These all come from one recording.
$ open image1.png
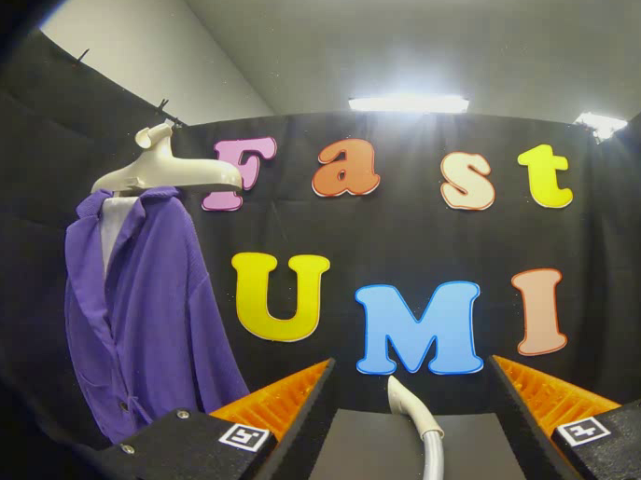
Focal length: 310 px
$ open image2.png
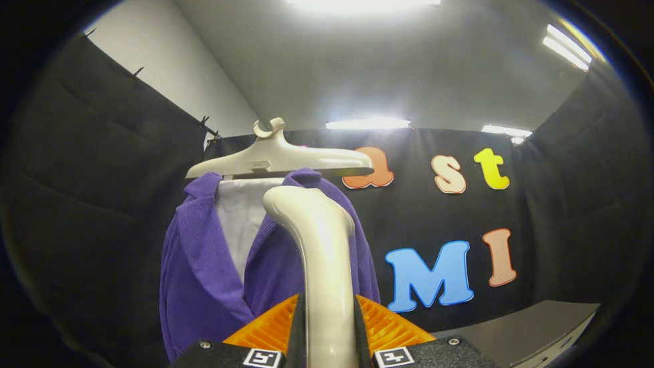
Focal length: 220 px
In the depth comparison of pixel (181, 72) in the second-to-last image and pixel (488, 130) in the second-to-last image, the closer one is pixel (488, 130) in the second-to-last image.
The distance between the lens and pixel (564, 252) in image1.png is 0.68 m.
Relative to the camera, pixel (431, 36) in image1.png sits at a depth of 1.73 m.
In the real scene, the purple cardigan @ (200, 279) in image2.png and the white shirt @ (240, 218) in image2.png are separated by 0.13 m, point to point.
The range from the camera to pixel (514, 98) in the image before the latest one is 2.21 m.
